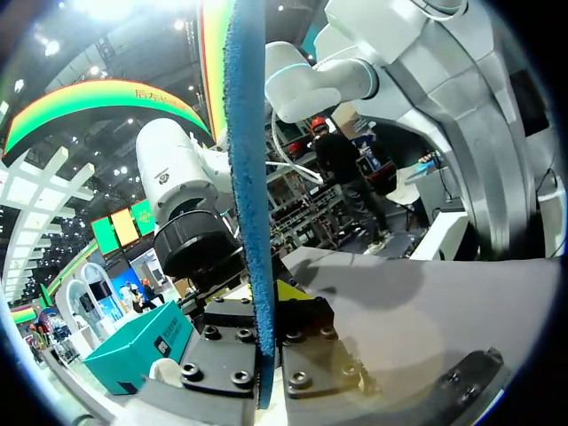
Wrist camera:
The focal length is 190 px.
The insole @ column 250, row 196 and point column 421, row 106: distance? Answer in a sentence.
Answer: Measured point to point, the insole @ column 250, row 196 and point column 421, row 106 are 0.51 m apart.
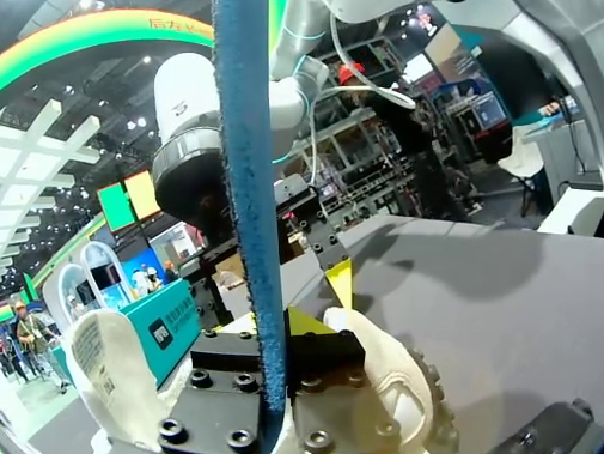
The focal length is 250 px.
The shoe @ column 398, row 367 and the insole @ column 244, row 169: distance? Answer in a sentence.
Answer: Measured point to point, the shoe @ column 398, row 367 and the insole @ column 244, row 169 are 0.10 m apart.
